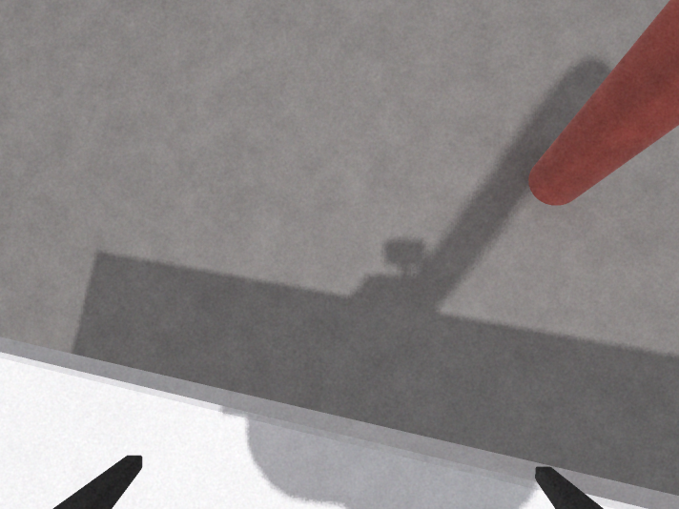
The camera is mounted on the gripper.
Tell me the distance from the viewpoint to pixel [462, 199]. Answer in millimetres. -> ~780 millimeters
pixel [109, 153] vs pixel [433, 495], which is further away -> Pixel [109, 153]
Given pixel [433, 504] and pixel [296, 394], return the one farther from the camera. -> Pixel [296, 394]
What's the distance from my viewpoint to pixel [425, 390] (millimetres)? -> ~745 millimeters
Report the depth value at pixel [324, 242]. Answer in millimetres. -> ~811 millimeters
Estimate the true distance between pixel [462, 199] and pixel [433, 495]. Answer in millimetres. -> ~677 millimeters
